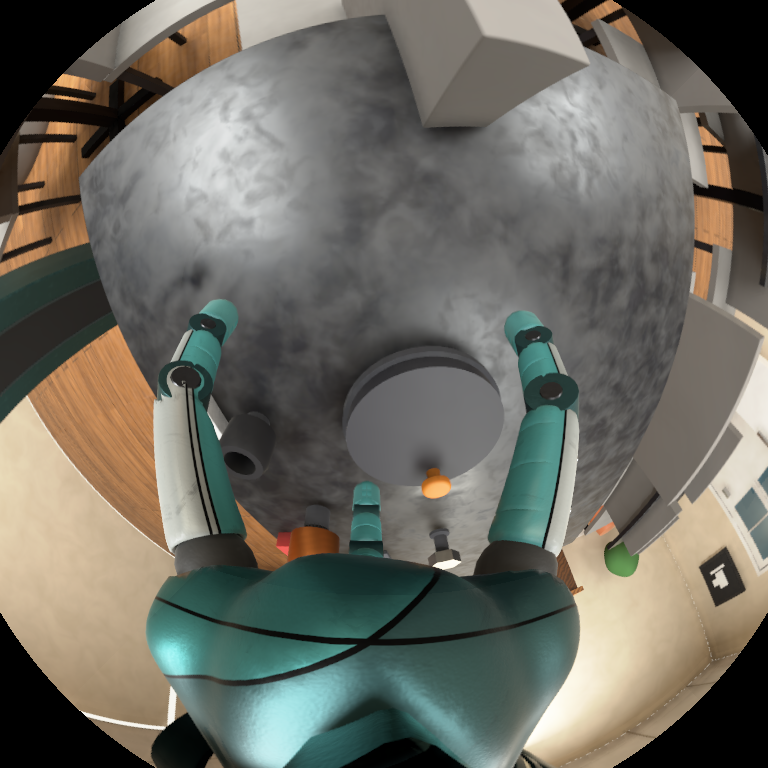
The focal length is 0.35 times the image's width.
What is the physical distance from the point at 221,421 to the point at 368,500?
22.9 centimetres

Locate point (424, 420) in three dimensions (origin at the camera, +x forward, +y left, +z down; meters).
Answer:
(0.260, -0.040, 0.036)

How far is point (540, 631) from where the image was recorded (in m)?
0.024

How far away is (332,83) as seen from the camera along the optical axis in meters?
0.120

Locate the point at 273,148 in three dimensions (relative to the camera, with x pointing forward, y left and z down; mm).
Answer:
(152, 93, -199)

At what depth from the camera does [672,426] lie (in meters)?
0.386

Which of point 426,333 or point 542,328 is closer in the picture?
point 542,328

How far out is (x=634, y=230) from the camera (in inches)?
7.28

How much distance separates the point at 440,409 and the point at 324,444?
15.9 centimetres

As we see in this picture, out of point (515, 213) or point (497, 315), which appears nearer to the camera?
point (515, 213)

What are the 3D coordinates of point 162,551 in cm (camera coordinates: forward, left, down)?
(257.6, 343.1, 259.5)

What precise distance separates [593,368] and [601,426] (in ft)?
0.481

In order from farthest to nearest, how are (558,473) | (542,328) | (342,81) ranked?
(342,81) > (542,328) > (558,473)

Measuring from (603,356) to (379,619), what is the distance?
0.401 m

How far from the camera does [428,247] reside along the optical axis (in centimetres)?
21.1

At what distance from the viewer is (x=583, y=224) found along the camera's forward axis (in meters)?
0.191

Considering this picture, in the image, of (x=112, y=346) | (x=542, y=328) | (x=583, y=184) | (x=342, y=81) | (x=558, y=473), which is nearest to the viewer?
(x=558, y=473)

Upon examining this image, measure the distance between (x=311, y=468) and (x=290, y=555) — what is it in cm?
13.2

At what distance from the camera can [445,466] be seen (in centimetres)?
30.2

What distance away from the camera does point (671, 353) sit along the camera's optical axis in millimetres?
282

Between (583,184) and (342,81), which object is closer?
(342,81)

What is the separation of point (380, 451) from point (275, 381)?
136 mm

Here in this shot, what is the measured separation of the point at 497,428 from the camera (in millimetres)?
274
